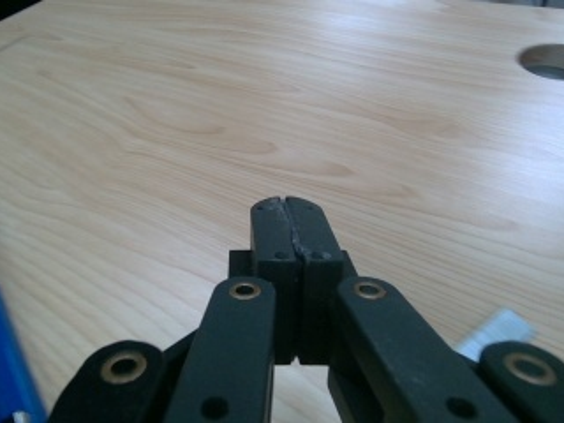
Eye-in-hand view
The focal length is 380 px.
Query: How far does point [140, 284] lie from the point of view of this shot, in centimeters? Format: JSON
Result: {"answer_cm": 18.3}
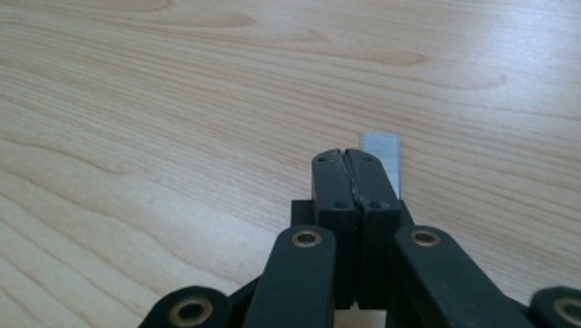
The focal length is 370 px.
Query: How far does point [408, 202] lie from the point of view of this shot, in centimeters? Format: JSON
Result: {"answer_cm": 11.8}
